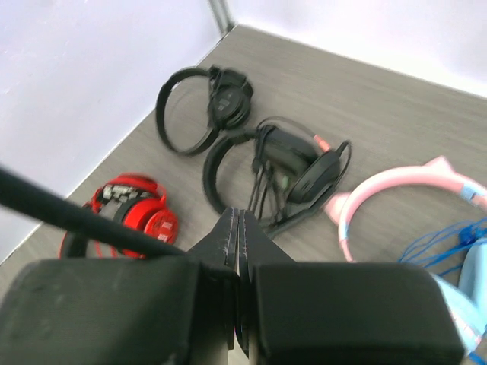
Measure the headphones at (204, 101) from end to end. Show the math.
Real size ≈ 17.9 cm
Endpoints: (158, 132), (244, 75)
Size in the image = √((244 - 158)² + (132 - 75)²) = 103 px
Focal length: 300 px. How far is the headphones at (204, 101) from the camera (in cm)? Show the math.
Depth = focal length × real size / size in the image = 300 × 17.9 / 103 = 52.1 cm
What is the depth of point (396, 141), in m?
0.425
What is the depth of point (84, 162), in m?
0.598
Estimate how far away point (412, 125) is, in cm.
43.0
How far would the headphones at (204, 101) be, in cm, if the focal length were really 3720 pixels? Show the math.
Depth = focal length × real size / size in the image = 3720 × 17.9 / 103 = 646.5 cm
